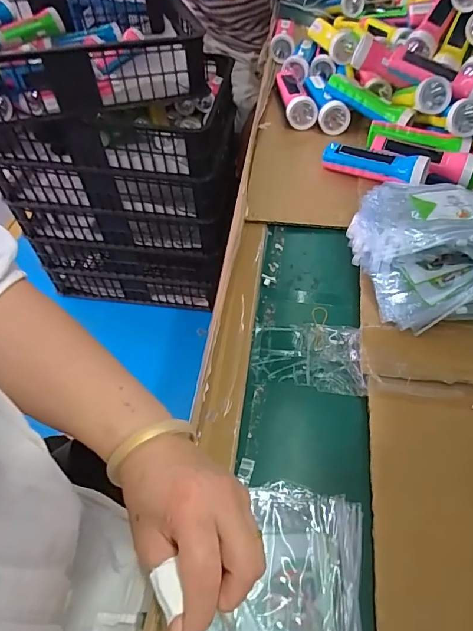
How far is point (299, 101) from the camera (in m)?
0.782
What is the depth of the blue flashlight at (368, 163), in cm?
67.0
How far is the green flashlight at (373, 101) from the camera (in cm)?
74.0
